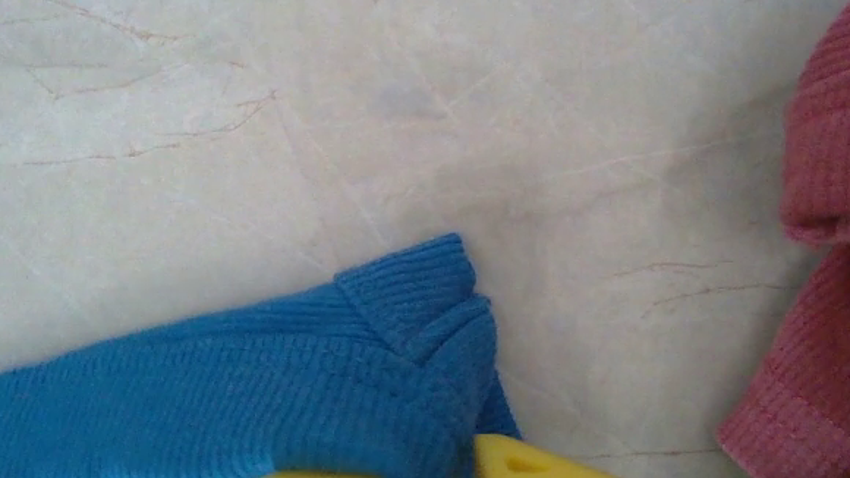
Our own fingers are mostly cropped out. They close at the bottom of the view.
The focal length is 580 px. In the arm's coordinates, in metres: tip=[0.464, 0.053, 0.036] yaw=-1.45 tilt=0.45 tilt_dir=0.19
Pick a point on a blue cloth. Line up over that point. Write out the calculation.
Blue cloth: at (361, 374)
Where the gripper would land: (436, 465)
Offset right in the image ≈ -0.011 m
Offset up in the image ≈ 0.015 m
Image right, in the arm's axes = (cos(yaw), sin(yaw)) = (cos(-1.45), sin(-1.45)) = (0.121, -0.993)
Image up, in the arm's axes = (-sin(yaw), cos(yaw)) = (0.993, 0.121)
Move = offset right × image right + offset up × image up = -0.011 × (0.121, -0.993) + 0.015 × (0.993, 0.121) = (0.014, 0.013) m
Target = tip + move = (0.464, 0.053) + (0.014, 0.013) = (0.478, 0.066) m
Length of the move = √(0.014² + 0.013²) = 0.019 m
Lined up before the move (within 0.02 m)? 0.019 < 0.02, so yes
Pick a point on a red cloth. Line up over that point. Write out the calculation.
Red cloth: at (812, 430)
Where the gripper would land: (436, 465)
Offset right in the image ≈ 0.060 m
Offset up in the image ≈ 0.006 m
Image right, in the arm's axes = (cos(yaw), sin(yaw)) = (cos(-1.45), sin(-1.45)) = (0.121, -0.993)
Image up, in the arm's axes = (-sin(yaw), cos(yaw)) = (0.993, 0.121)
Move = offset right × image right + offset up × image up = 0.060 × (0.121, -0.993) + 0.006 × (0.993, 0.121) = (0.013, -0.059) m
Target = tip + move = (0.464, 0.053) + (0.013, -0.059) = (0.477, -0.006) m
Length of the move = √(0.013² + (-0.059)²) = 0.060 m
Lined up before the move (within 0.02 m)? 0.060 ≥ 0.02, so no
